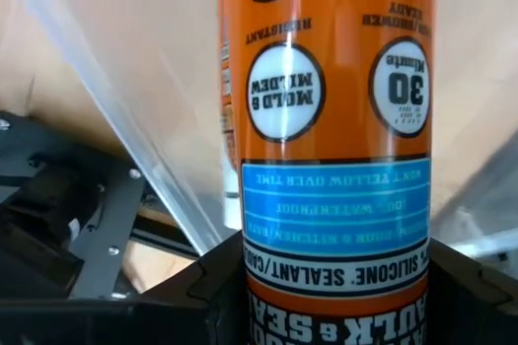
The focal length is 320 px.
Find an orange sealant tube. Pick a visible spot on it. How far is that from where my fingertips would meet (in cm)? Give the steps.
Where the fingertips would meet: pixel (316, 237), depth ≈ 11.0 cm
Orange sealant tube: pixel (329, 148), depth ≈ 6.0 cm
Forward = object depth - fingertip depth = 6.0 - 11.0 = -5.0 cm
Right of the fingertips ≈ -0.2 cm
Down from the fingertips ≈ -2.5 cm
Straight-line distance = sqrt(forward^2 + right^2 + down^2) = sqrt((-5.0)^2 + (-0.2)^2 + (-2.5)^2) = 5.6 cm
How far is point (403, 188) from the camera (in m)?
0.063
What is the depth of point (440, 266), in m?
0.071
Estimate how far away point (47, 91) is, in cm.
27.4
